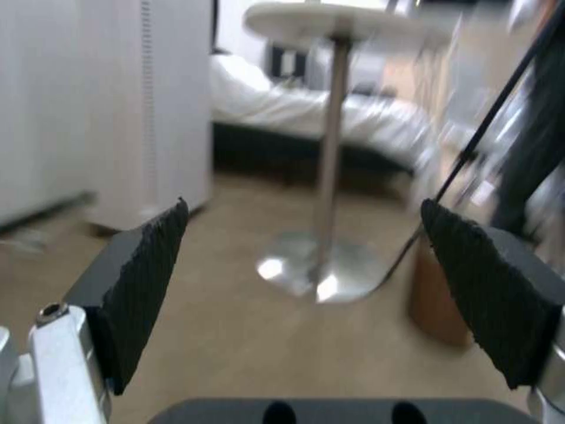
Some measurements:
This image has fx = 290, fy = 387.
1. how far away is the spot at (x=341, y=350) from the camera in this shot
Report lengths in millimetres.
760
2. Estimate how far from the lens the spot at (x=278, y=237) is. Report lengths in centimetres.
133.7
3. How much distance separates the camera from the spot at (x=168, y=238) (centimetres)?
10.2
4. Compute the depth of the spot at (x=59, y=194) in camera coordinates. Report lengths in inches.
51.3
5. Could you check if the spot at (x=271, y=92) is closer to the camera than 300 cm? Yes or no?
yes
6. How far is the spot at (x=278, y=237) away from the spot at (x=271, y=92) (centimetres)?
96.0
